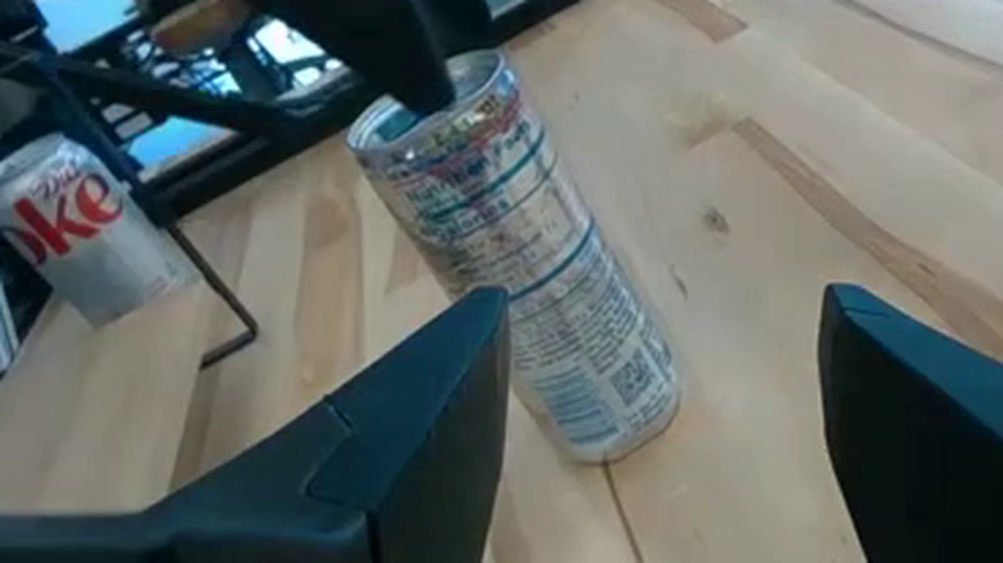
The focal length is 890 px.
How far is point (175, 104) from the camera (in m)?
0.678
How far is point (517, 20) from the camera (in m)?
0.715
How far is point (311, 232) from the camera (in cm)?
57.0
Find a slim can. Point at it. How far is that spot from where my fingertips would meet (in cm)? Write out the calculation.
Where the fingertips would meet: at (690, 338), depth: about 10.9 cm
Slim can: at (61, 210), depth: about 48.8 cm
Ahead = object depth - fingertip depth = 48.8 - 10.9 = 37.9 cm
Right of the fingertips: about -31.2 cm
Down from the fingertips: about -0.5 cm
Distance = sqrt(ahead^2 + right^2 + down^2) = sqrt(37.9^2 + (-31.2)^2 + (-0.5)^2) = 49.1 cm
